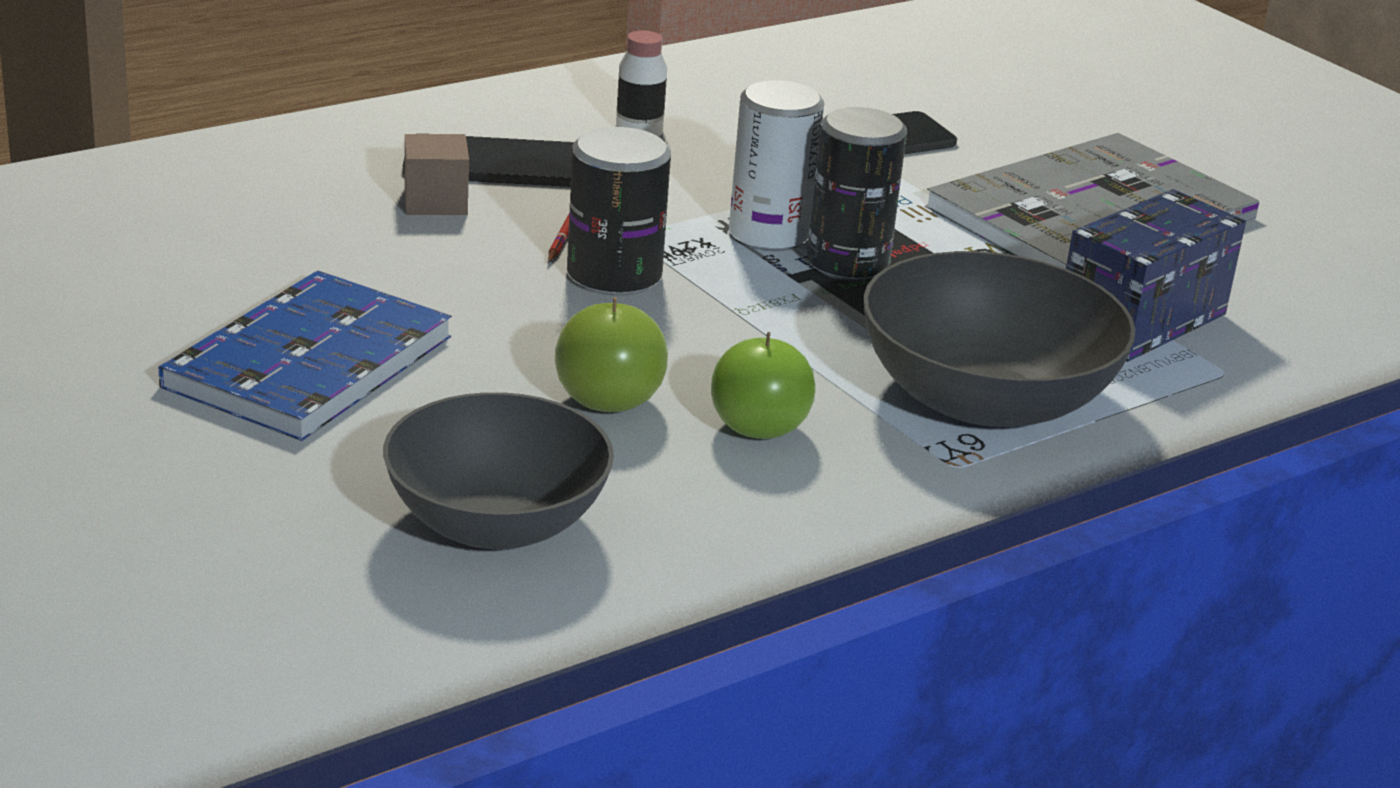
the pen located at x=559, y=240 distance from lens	1.72 m
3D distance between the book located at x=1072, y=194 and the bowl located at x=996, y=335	0.27 m
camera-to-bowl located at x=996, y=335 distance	1.62 m
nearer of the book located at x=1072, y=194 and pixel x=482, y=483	pixel x=482, y=483
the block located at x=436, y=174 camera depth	1.74 m
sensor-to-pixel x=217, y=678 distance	1.23 m
